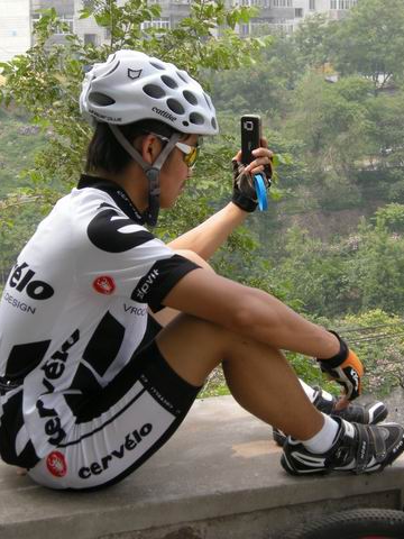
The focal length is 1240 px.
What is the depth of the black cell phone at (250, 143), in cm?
271.0
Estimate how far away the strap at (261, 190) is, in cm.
270.0
